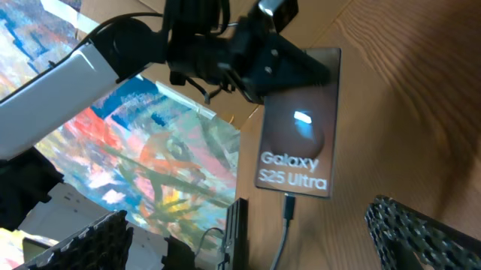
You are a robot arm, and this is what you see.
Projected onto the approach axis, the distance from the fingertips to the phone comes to 5.8in.
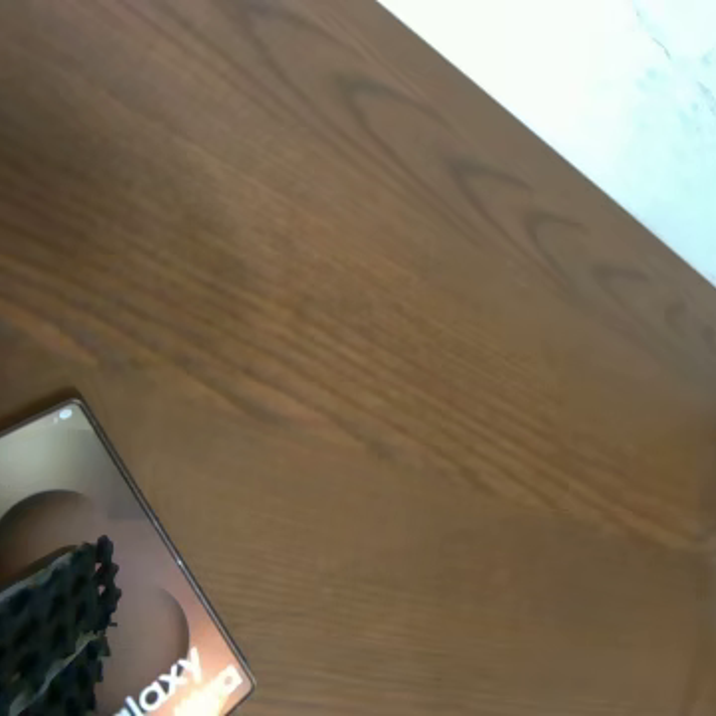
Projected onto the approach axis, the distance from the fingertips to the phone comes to 5.6in.
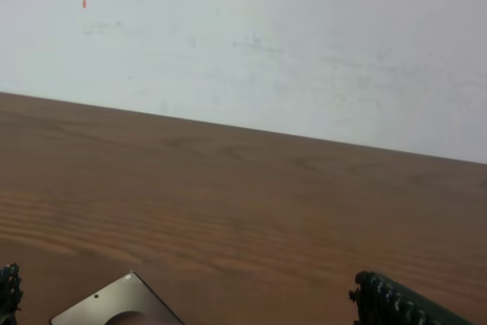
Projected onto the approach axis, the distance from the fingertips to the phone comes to 4.2in.
